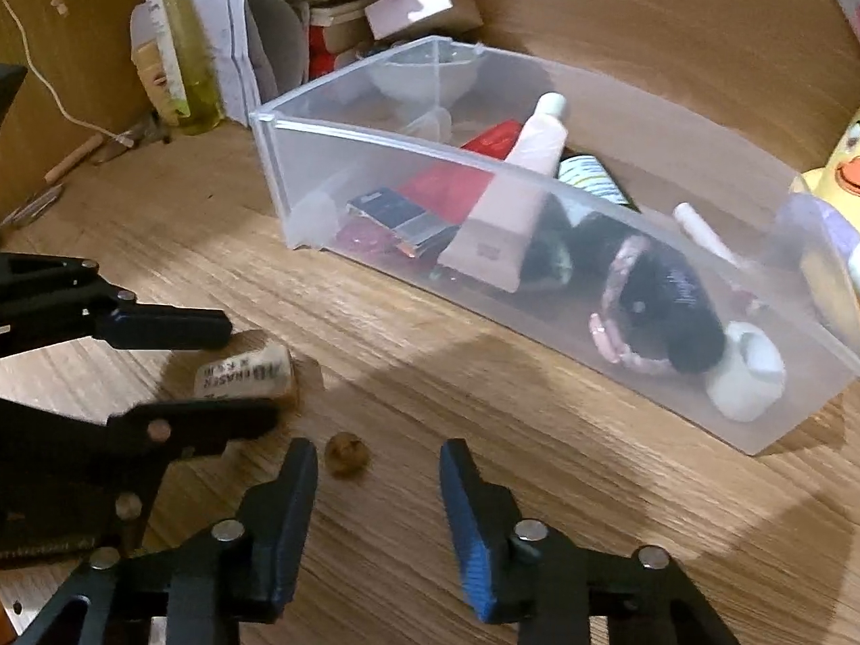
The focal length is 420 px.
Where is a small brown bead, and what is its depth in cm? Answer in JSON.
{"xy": [346, 454], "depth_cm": 14.3}
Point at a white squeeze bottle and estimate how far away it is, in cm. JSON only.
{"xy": [489, 246], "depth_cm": 14.1}
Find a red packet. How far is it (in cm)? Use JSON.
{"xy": [447, 191], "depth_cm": 13.2}
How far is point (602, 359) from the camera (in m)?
0.15
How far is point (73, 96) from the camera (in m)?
0.30
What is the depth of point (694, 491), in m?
0.12
